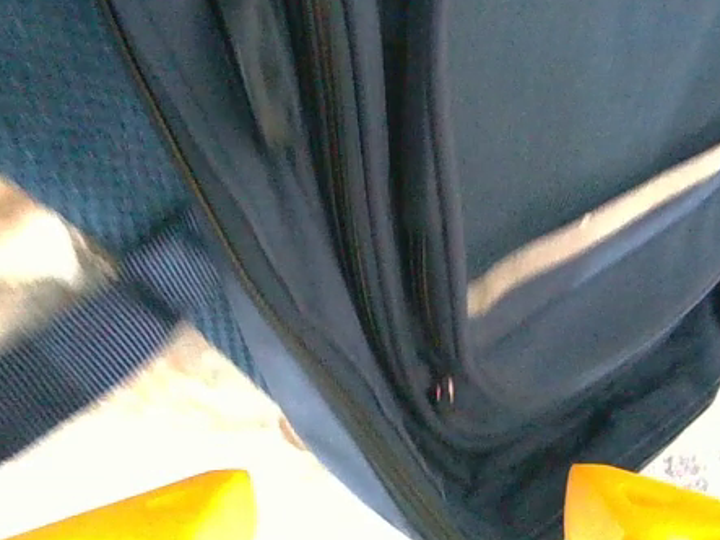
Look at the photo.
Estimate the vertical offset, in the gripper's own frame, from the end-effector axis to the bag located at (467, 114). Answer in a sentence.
In the gripper frame, the vertical correction needed to align with the bag located at (467, 114) is 3.7 cm up.
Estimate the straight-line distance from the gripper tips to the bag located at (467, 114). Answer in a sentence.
The bag is located 9.7 cm from the end effector's fingertips.
